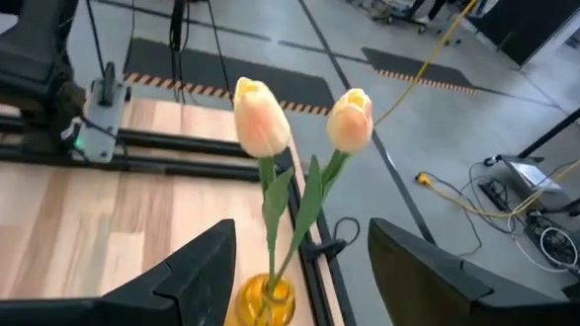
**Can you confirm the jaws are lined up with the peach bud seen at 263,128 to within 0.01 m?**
No.

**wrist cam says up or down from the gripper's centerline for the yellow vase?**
Move the hand down.

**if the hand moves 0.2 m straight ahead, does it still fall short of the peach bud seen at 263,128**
No.

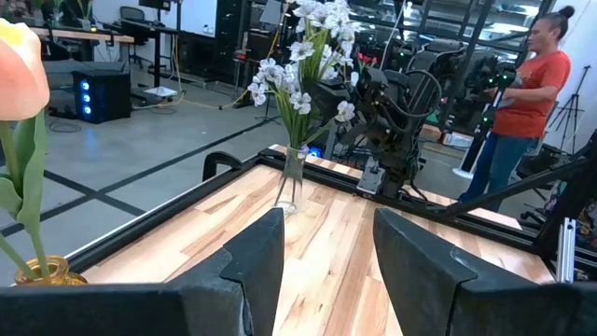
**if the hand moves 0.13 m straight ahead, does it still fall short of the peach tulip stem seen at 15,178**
No.

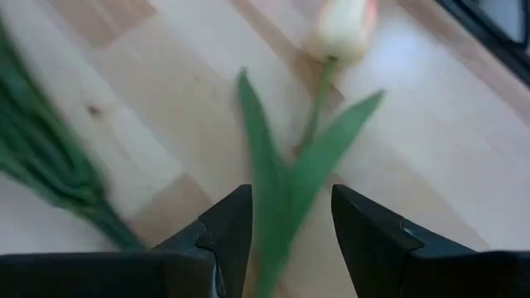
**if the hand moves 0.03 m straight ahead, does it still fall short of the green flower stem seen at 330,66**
Yes.

